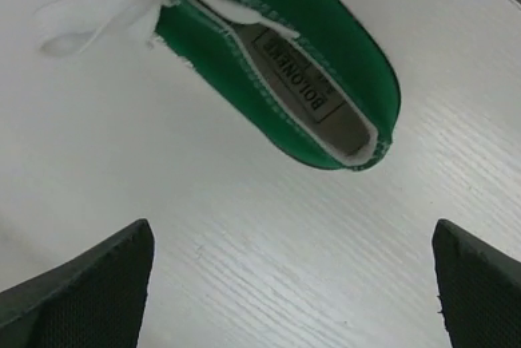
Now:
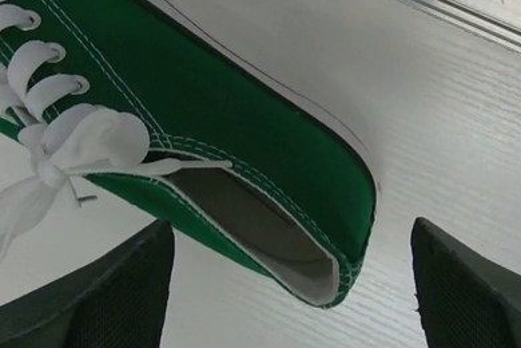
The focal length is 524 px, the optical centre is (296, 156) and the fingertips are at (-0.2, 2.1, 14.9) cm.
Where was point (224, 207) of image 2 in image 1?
[278, 75]
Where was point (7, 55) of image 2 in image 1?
out of view
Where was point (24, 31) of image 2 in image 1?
out of view
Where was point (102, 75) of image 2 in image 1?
out of view
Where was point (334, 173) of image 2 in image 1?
[378, 73]
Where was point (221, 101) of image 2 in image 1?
out of view
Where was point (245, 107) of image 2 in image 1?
out of view
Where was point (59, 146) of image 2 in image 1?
out of view
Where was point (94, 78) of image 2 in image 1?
out of view
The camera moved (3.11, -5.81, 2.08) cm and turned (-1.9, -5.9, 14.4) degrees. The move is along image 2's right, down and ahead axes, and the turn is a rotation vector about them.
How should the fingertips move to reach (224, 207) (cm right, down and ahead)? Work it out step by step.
Match in image 1: (278, 75)
Lens distortion: small
With the camera's turn undone = (278, 75) rotated by (1.9, 5.9, -14.4) degrees = (310, 58)
Shift in y = 58 - 207 = -149 px
Pixels from centre = 58 - 156 = -98 px
Depth = (focal length · move down - pixels from centre · move ahead) / shift = (524 · (-5.81) - (-98) · 2.08) / (-149) = (-3044.44 - (-203.84)) / (-149) = -2840.6 / (-149) = 19.1 cm
Right of the camera = (x - centre x) · depth / focal length = (224 - 296) · 19.1 / 524 = -2.6 cm
Down from the camera = (y - centre y) · depth / focal length = (207 - 156) · 19.1 / 524 = 1.9 cm
Offset = (right, down, depth) - fingertips = (-2.6, 1.9, 19.1) - (-0.2, 2.1, 14.9) = (-2.4, -0.2, 4.2) cm
Between the fingers? no
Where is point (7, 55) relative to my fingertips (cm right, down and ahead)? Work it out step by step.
Match in image 1: out of view, so can't triangulate
Depth ≈ 18.6 cm
Right of the camera = (x - centre x) · depth / focal length = (7 - 296) · 18.6 / 524 = -10.3 cm
Down from the camera = (y - centre y) · depth / focal length = (55 - 156) · 18.6 / 524 = -3.6 cm
Offset = (right, down, depth) - fingertips = (-10.3, -3.6, 18.6) - (-0.2, 2.1, 14.9) = (-10.1, -5.7, 3.7) cm
Between the fingers? no
